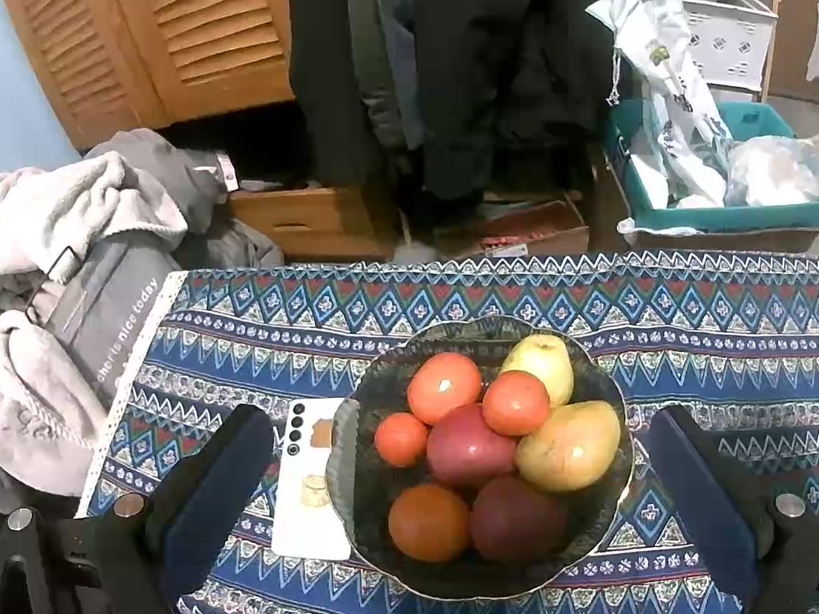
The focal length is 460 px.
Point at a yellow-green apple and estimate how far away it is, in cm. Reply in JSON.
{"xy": [543, 358], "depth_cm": 34.0}
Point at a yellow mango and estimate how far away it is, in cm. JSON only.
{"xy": [569, 444], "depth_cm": 28.9}
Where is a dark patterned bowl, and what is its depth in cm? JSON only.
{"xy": [599, 526], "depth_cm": 27.0}
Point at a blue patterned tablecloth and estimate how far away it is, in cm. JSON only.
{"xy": [759, 340], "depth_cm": 39.3}
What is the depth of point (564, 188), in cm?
89.0
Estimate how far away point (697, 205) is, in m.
0.587
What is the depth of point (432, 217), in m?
0.944
